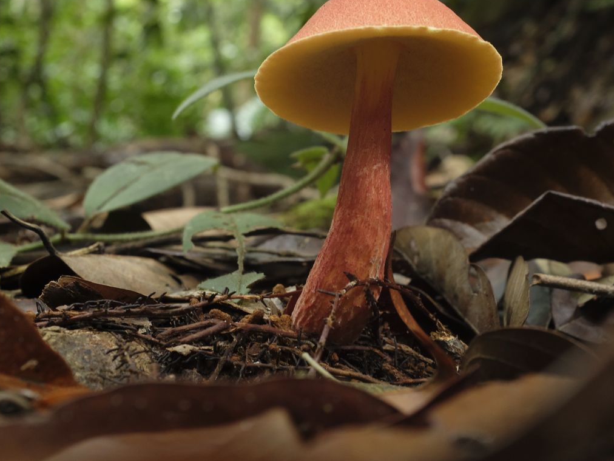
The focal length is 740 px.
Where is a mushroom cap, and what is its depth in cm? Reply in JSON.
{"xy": [420, 71], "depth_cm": 22.3}
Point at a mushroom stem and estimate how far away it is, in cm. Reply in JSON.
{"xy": [357, 203], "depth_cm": 19.6}
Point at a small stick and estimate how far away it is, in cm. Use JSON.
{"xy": [585, 286], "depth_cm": 17.7}
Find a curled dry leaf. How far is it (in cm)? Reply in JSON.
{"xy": [597, 191], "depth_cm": 22.9}
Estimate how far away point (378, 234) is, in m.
0.193
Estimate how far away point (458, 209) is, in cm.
23.4
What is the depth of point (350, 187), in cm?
19.8
